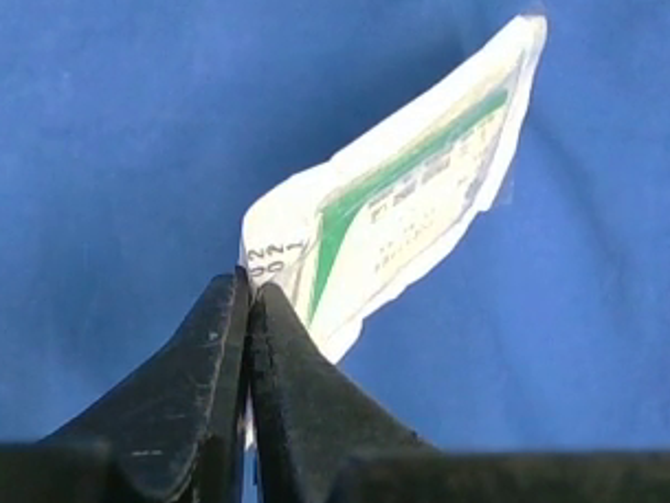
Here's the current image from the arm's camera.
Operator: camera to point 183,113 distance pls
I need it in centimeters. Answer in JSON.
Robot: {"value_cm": 20.9}
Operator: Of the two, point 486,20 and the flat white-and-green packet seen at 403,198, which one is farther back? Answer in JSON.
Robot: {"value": "point 486,20"}
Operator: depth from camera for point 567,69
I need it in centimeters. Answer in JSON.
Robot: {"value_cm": 25.8}
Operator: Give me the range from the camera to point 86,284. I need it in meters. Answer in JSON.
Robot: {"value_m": 0.208}
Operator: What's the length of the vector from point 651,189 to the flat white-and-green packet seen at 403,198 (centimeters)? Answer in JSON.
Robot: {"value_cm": 13.7}
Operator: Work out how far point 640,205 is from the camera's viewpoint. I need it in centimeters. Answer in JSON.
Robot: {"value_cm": 28.3}
